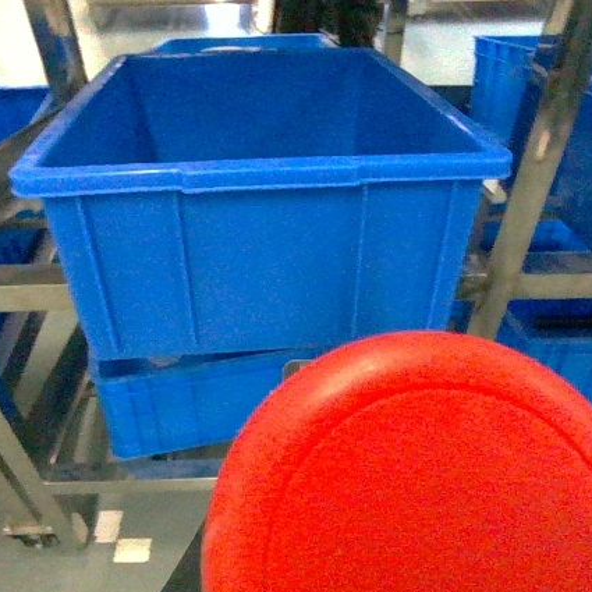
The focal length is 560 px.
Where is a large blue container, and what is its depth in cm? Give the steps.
Pixel: (243, 202)
Opposite edges: (47, 212), (478, 186)
Size in pixels = √((478 − 47)² + (212 − 186)²) = 432 px
True size ≈ 31.3 cm
Distance = focal length × true size ÷ size in pixels = 560 × 31.3 ÷ 432 = 40.6 cm
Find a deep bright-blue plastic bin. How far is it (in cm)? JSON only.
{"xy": [187, 403], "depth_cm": 89.3}
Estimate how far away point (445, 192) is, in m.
0.414
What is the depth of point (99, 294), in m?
0.433
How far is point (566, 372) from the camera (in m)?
0.955
